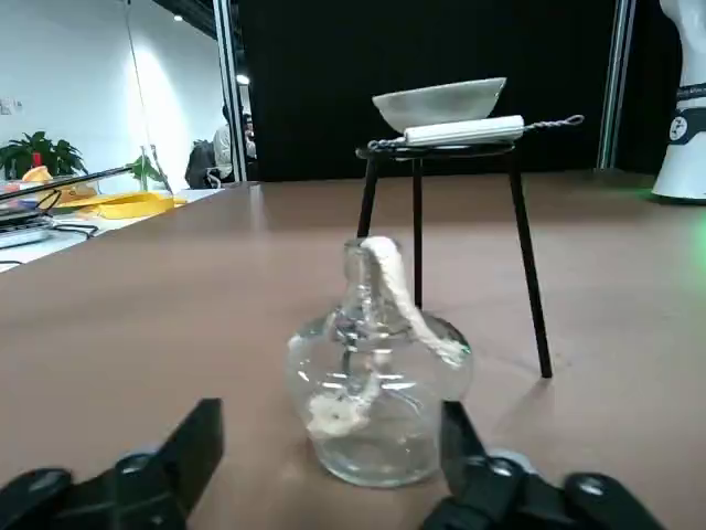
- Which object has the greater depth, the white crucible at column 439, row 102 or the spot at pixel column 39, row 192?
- the spot at pixel column 39, row 192
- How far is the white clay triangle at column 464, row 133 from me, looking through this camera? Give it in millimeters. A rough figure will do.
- about 193 mm
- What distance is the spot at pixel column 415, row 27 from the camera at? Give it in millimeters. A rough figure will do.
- about 1229 mm
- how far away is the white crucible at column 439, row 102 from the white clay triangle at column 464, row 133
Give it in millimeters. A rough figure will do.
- about 18 mm
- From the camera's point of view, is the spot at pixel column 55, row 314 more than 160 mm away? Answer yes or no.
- yes
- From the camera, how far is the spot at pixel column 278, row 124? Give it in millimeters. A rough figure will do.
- about 1338 mm
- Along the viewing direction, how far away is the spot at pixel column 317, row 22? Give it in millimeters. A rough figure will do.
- about 1243 mm
